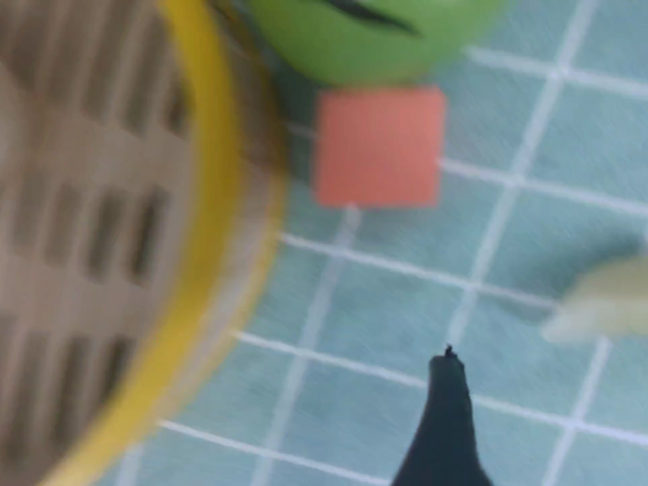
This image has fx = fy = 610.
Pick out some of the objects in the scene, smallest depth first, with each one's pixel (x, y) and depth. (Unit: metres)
- green object: [343, 42]; 0.153 m
- red cube: [380, 148]; 0.180 m

